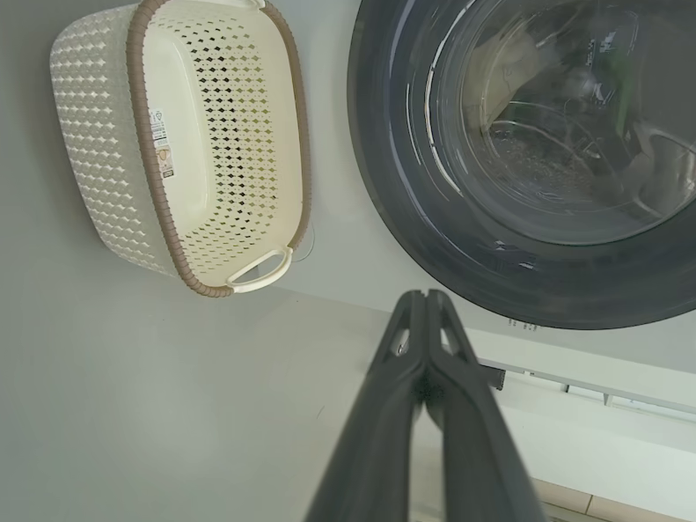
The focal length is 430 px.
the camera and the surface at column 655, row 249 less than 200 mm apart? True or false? false
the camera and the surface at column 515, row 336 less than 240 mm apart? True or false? false
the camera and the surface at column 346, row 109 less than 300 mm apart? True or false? false
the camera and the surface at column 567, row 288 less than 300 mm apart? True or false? false
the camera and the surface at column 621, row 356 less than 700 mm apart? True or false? true
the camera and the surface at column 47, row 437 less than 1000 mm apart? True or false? true
